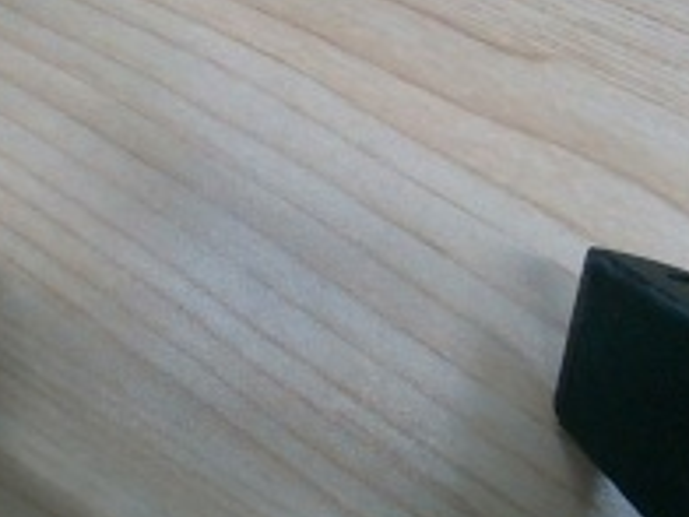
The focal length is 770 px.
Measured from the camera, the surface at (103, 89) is 120 mm away.
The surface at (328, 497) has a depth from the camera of 97 mm.
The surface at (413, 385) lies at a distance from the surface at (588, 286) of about 27 mm.
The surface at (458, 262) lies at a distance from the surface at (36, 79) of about 73 mm.
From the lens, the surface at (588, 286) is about 92 mm away.
